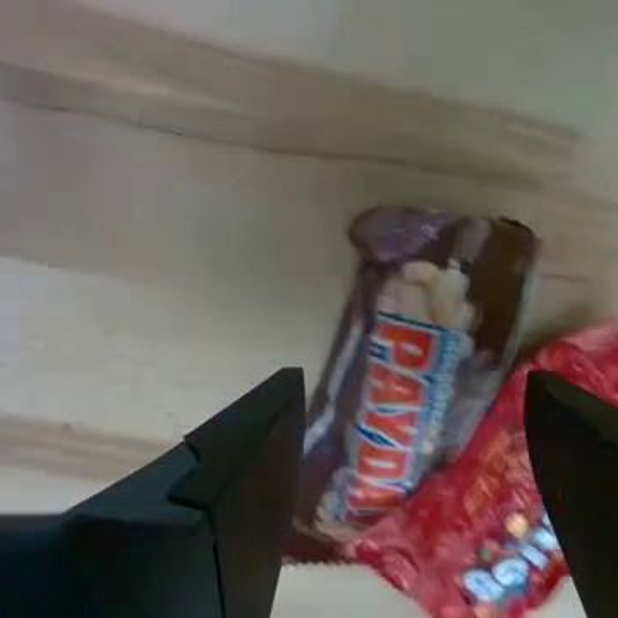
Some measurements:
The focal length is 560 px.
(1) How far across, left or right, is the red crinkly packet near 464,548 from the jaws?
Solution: Right 0.5 inches.
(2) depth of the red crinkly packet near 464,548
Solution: 5.8 inches.
